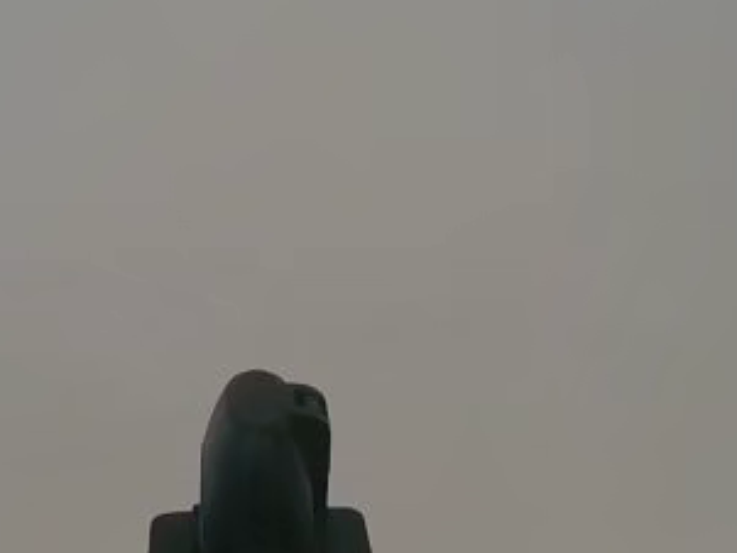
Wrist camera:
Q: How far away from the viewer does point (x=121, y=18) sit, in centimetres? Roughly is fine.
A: 45 centimetres
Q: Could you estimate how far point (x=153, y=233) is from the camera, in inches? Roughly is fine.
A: 19 inches
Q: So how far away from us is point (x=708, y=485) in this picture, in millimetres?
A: 485 millimetres
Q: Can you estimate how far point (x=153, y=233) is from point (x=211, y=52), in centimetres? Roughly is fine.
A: 9 centimetres
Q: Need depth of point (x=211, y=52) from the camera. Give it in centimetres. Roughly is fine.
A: 45 centimetres
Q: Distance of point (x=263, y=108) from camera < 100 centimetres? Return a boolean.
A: true
